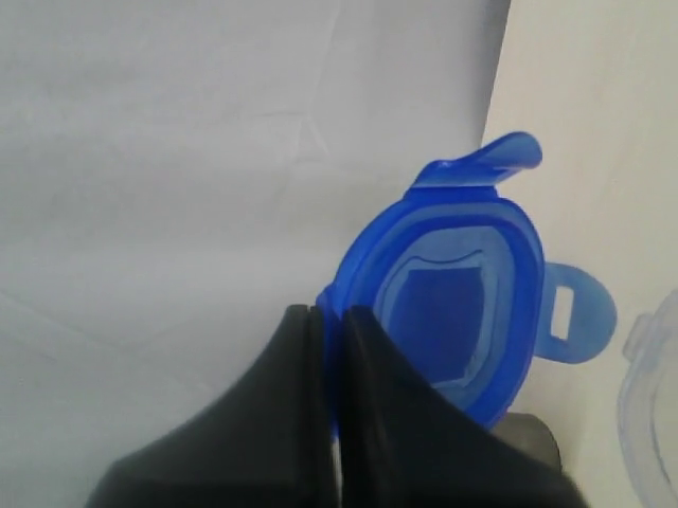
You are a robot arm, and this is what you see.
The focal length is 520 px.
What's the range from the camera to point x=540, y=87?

45.4 centimetres

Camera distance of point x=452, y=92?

51.6 centimetres

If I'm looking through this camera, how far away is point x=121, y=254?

45.6 centimetres

